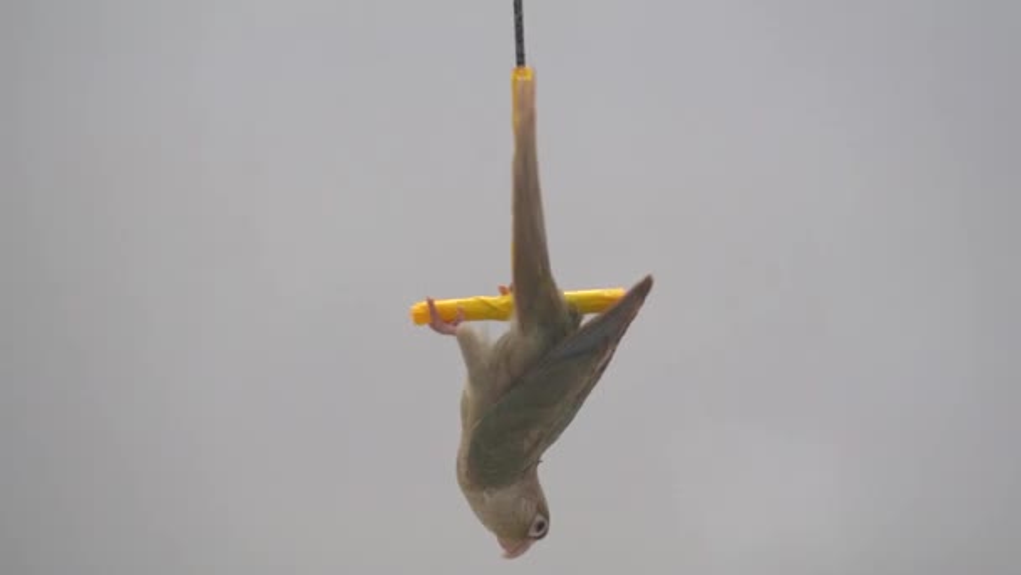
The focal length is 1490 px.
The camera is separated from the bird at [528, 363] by 77.4 centimetres.
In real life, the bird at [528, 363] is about 24.5 centimetres long.
